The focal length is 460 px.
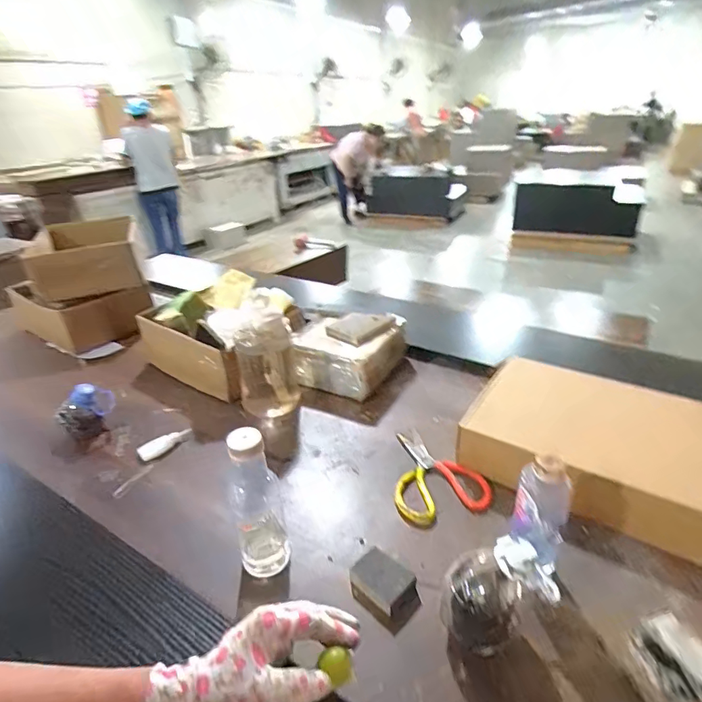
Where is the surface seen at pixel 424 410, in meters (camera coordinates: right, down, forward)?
(0.139, 0.112, 0.873)

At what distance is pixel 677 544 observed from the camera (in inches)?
22.84

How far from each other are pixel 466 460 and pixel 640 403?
288 mm

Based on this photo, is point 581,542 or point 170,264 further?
point 170,264

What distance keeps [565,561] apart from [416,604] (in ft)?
0.662

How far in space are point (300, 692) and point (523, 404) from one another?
559mm

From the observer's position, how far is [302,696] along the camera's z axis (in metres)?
0.346

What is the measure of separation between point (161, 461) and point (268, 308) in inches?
12.72

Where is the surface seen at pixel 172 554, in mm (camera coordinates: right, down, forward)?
(-250, 285, 644)

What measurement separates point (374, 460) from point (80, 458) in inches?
20.48

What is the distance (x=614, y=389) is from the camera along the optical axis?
0.747 meters

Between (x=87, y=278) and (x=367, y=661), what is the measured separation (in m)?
1.129

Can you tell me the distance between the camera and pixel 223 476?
73.9 cm

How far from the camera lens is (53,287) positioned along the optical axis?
121.2 centimetres

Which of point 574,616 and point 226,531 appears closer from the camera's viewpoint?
point 574,616

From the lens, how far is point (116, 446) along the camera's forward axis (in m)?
0.835

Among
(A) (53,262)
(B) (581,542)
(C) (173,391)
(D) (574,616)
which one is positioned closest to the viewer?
(D) (574,616)

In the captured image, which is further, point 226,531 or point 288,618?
point 226,531

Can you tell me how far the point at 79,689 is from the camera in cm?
34.4

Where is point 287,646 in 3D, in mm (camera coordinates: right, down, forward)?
(-52, 241, 374)

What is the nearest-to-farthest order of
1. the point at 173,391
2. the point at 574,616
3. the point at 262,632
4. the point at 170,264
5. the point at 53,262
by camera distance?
1. the point at 262,632
2. the point at 574,616
3. the point at 173,391
4. the point at 53,262
5. the point at 170,264

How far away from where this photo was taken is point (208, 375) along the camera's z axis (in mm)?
949

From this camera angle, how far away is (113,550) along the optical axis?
0.527m
